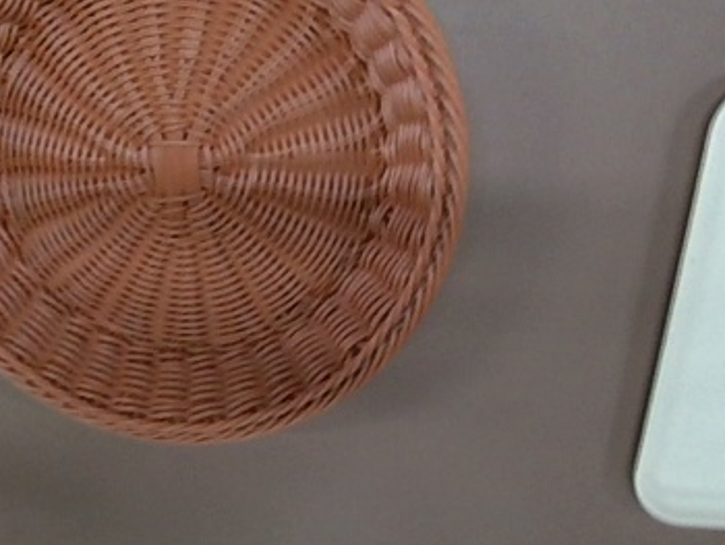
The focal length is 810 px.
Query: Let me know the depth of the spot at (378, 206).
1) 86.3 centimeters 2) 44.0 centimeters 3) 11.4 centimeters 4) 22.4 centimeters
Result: 2) 44.0 centimeters
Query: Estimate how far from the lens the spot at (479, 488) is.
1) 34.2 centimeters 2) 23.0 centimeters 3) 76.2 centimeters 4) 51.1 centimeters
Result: 4) 51.1 centimeters
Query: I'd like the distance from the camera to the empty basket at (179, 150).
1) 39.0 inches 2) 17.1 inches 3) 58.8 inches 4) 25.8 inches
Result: 2) 17.1 inches
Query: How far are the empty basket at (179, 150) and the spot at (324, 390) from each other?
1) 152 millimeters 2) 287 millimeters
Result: 1) 152 millimeters
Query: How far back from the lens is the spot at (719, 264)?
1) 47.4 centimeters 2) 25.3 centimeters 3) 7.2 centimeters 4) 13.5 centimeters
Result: 1) 47.4 centimeters
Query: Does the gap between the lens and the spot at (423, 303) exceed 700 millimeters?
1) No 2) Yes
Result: 1) No
